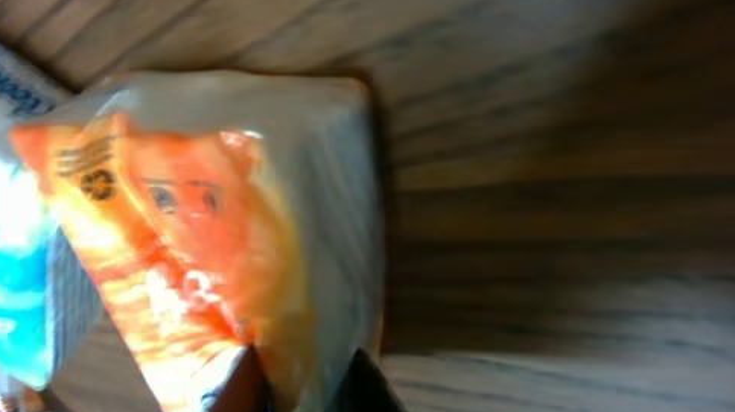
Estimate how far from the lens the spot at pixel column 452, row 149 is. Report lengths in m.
0.070 m
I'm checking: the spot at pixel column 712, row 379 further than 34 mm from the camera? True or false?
true
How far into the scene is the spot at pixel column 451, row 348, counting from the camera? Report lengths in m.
0.090 m
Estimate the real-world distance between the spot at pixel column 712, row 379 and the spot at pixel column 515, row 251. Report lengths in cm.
3.1 cm
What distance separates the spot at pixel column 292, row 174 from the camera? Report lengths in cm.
6.1 cm
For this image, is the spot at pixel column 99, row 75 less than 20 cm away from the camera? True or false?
true
